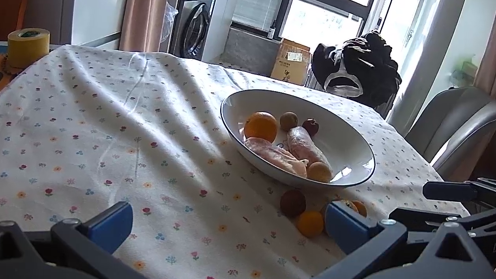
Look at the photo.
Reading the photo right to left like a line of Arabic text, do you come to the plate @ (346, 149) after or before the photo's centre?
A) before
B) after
A
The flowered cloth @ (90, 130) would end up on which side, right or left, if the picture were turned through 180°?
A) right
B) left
A
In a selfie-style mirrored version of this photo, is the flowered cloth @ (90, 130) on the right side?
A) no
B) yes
B
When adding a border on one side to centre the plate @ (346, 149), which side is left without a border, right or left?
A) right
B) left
B
